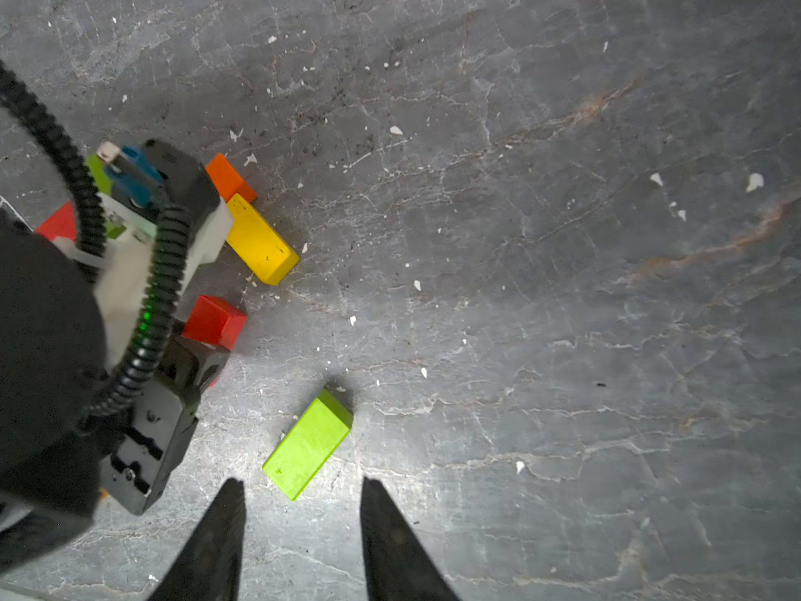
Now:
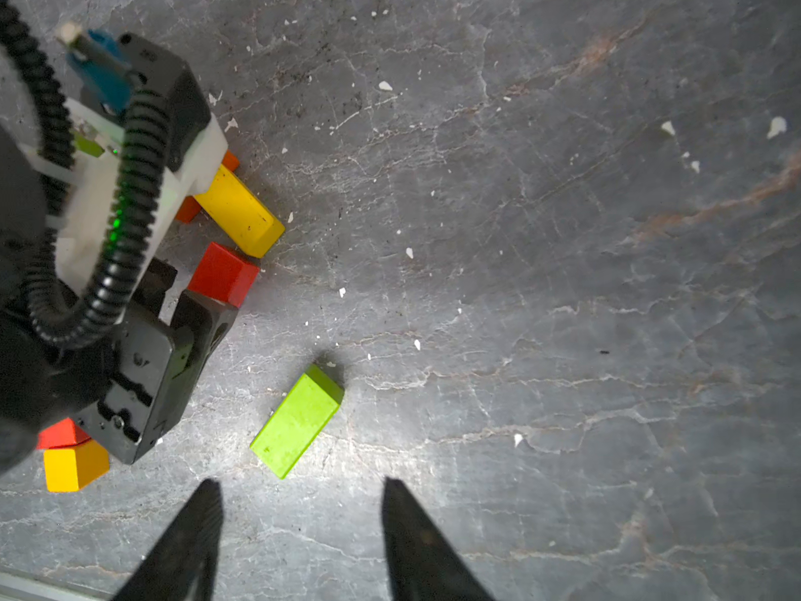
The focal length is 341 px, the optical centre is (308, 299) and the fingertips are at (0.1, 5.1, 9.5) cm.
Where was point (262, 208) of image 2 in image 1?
[278, 238]
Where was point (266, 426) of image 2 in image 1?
[278, 448]
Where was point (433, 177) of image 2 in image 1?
[439, 216]
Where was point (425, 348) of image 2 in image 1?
[431, 376]
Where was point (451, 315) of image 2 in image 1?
[457, 345]
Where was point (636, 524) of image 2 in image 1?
[633, 552]
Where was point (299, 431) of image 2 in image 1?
[311, 454]
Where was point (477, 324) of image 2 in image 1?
[481, 355]
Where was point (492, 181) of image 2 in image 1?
[495, 221]
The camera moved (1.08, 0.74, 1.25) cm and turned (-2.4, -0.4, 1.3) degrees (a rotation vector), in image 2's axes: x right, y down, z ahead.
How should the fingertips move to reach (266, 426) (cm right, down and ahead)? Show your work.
In image 1: (278, 448)
Lens distortion: small
Corrected for the turn = (278, 448) rotated by (2.4, 0.4, -1.3) degrees = (284, 432)
Disparity in x = 284 - 266 = 18 px
Pixels from centre = 284 - 308 = -24 px
Depth = (focal length * move right - pixels from centre * move ahead) / disparity = (341 * 1.08 - (-24) * 1.25) / 18 = (368.28 - (-30)) / 18 = 398.28 / 18 = 22.1 cm
Right of the camera ~ -2.7 cm
Down from the camera ~ 7.6 cm
From the fingertips = (right, down, depth) - fingertips = (-2.7, 7.6, 22.1) - (0.1, 5.1, 9.5) = (-2.8, 2.5, 12.6) cm
Between the fingers? no
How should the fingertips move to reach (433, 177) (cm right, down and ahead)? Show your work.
In image 1: (439, 216)
Lens distortion: small, but non-square pixels can throw off triangulation
Depth by eye ~ 22.1 cm
Right of the camera ~ 8.1 cm
Down from the camera ~ -7.4 cm
From the fingertips = (right, down, depth) - fingertips = (8.1, -7.4, 22.1) - (0.1, 5.1, 9.5) = (8.0, -12.5, 12.6) cm
Between the fingers? no
